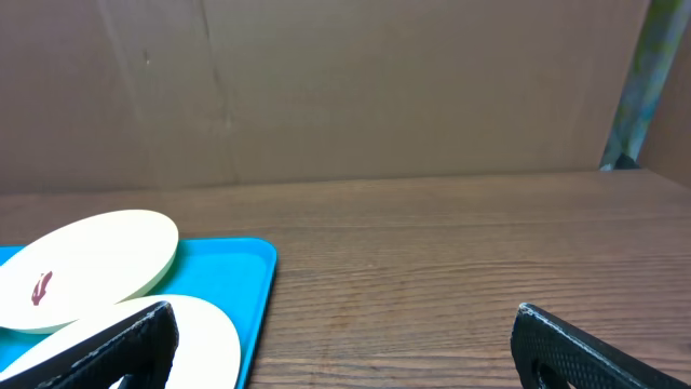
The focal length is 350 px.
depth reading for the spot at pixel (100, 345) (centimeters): 6.8
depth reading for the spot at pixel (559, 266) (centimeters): 38.4
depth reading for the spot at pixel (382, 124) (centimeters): 58.0
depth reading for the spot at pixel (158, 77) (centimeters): 54.7
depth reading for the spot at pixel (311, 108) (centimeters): 56.9
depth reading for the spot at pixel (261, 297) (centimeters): 35.5
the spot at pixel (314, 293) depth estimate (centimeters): 36.7
